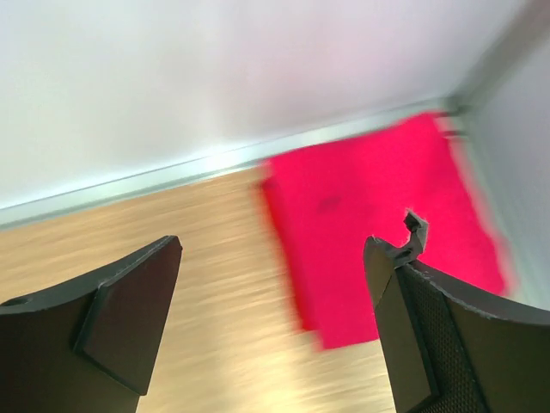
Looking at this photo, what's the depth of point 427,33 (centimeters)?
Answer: 32.9
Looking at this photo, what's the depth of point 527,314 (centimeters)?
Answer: 6.9
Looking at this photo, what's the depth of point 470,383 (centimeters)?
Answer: 7.0
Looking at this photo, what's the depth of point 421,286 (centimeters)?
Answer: 9.5
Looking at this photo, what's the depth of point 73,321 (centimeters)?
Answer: 7.4
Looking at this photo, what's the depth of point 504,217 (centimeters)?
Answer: 42.1
